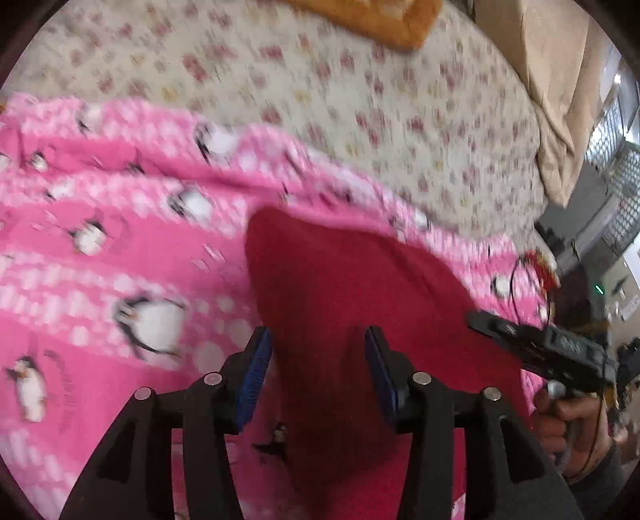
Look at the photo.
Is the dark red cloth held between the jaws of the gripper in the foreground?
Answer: No, the cloth is lying beyond the open jaws.
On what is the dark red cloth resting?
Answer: The dark red cloth is resting on the pink fabric patterned with penguins.
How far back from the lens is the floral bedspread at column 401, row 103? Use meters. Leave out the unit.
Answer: 0.32
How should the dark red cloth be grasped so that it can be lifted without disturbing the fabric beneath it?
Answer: Pinch only the red cloth near an edge and lift it gently upward.
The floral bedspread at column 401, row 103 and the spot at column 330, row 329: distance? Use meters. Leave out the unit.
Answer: 0.38
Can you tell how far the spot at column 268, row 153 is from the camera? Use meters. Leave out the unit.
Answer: 0.25
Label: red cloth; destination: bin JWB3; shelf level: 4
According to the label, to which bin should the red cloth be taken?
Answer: Bin JWB3
